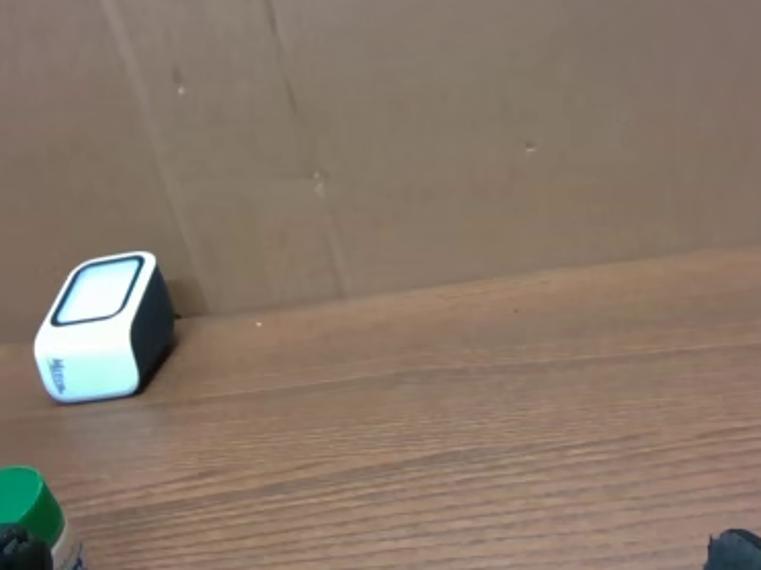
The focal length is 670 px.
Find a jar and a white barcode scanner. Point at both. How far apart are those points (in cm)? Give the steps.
Jar: pixel (7, 495), depth ≈ 31.1 cm
White barcode scanner: pixel (105, 340), depth ≈ 54.3 cm
Difference in the image plane ≈ 8.4 cm
Depth difference = 54.3 - 31.1 = 23.2 cm
Distance = sqrt(difference in the image plane^2 + depth difference^2) = sqrt(8.4^2 + 23.2^2) = 24.7 cm
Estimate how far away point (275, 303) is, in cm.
67.7
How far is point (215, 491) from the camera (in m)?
0.420
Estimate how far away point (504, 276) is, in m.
0.625
